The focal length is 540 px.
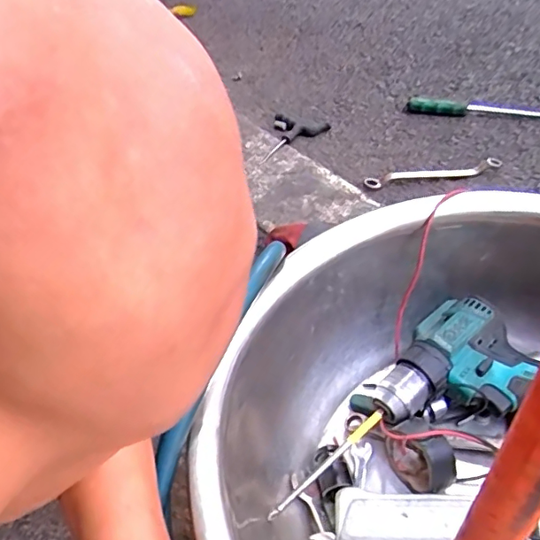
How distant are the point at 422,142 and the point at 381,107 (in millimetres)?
135

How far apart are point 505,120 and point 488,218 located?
1.404ft

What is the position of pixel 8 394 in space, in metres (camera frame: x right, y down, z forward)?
(-0.054, 0.026, 0.111)

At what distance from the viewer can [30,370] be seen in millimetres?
104

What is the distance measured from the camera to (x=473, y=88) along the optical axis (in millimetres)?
936

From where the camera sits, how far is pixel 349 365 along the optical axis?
0.530m

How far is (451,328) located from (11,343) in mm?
434

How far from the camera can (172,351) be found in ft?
0.386

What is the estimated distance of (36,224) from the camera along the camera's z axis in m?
0.088

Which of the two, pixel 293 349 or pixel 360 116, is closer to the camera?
pixel 293 349

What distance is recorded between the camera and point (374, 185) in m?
0.748

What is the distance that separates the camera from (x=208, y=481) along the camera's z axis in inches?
13.47

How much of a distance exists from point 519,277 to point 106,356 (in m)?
0.479

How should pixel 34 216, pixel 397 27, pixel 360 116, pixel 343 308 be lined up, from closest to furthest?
pixel 34 216, pixel 343 308, pixel 360 116, pixel 397 27

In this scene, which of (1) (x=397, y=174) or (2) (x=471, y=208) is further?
(1) (x=397, y=174)

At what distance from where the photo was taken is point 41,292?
93 mm

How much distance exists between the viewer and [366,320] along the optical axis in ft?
1.729

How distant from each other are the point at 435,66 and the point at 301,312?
726 mm

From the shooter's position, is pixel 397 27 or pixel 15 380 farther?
pixel 397 27

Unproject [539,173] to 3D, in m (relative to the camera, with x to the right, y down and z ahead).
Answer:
(0.372, -0.134, 0.745)

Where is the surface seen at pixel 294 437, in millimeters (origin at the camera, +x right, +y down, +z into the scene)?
(21, 148, 477)

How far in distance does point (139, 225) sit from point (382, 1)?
138.2cm

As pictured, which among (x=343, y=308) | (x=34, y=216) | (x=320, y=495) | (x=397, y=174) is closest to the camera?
(x=34, y=216)
